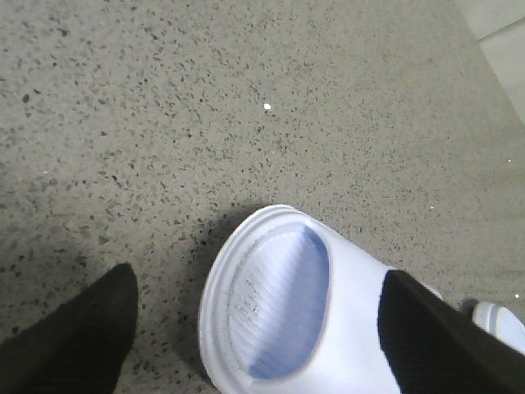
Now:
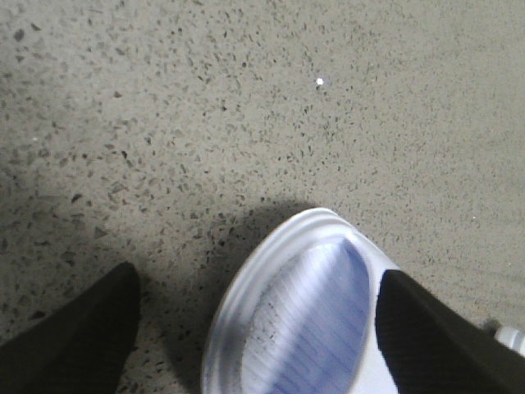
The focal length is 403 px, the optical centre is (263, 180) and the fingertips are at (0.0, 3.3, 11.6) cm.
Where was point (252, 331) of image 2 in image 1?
[235, 302]
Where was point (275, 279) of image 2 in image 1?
[248, 260]
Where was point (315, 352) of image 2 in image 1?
[294, 323]
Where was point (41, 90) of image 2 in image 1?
[46, 136]
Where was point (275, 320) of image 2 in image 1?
[255, 296]
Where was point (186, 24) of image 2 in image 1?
[150, 75]
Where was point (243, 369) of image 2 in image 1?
[232, 333]
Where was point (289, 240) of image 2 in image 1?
[254, 229]
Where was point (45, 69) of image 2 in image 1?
[47, 120]
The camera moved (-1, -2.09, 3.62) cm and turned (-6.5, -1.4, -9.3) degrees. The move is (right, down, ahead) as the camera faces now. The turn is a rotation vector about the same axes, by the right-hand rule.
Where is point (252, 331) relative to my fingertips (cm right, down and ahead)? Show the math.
Match in image 1: (235, 302)
Lens distortion: small
With the camera's turn undone = (235, 302) rotated by (6.5, 1.4, 9.3) degrees = (230, 248)
Disparity in y = 248 − 331 = -83 px
Pixels from centre = 248 − 180 = 68 px
Depth = (focal length × move down − pixels from centre × move ahead) ÷ disparity = (403 × (-2.09) − 68 × 3.62) ÷ (-83) = (-842.27 − 246.16) ÷ (-83) = -1088.43 ÷ (-83) = 13.1 cm
Right of the camera = (x − centre x) × depth ÷ focal length = (252 − 263) × 13.1 ÷ 403 = -0.4 cm
Down from the camera = (y − centre y) × depth ÷ focal length = (331 − 180) × 13.1 ÷ 403 = 4.9 cm
From the fingertips = (right, down, depth) − fingertips = (-0.4, 4.9, 13.1) − (0.0, 3.3, 11.6) = (-0.4, 1.6, 1.5) cm
If I closed now, would that point be between the fingertips? no
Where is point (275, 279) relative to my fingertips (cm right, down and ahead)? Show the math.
Match in image 1: (248, 260)
Lens distortion: small
With the camera's turn undone = (248, 260) rotated by (6.5, 1.4, 9.3) degrees = (249, 211)
Disparity in y = 211 − 279 = -68 px
Pixels from centre = 211 − 180 = 31 px
Depth = (focal length × move down − pixels from centre × move ahead) ÷ disparity = (403 × (-2.09) − 31 × 3.62) ÷ (-68) = (-842.27 − 112.22) ÷ (-68) = -954.49 ÷ (-68) = 14.0 cm
Right of the camera = (x − centre x) × depth ÷ focal length = (275 − 263) × 14.0 ÷ 403 = 0.4 cm
Down from the camera = (y − centre y) × depth ÷ focal length = (279 − 180) × 14.0 ÷ 403 = 3.4 cm
From the fingertips = (right, down, depth) − fingertips = (0.4, 3.4, 14.0) − (0.0, 3.3, 11.6) = (0.4, 0.1, 2.4) cm
If I closed now, would that point be between the fingertips? no
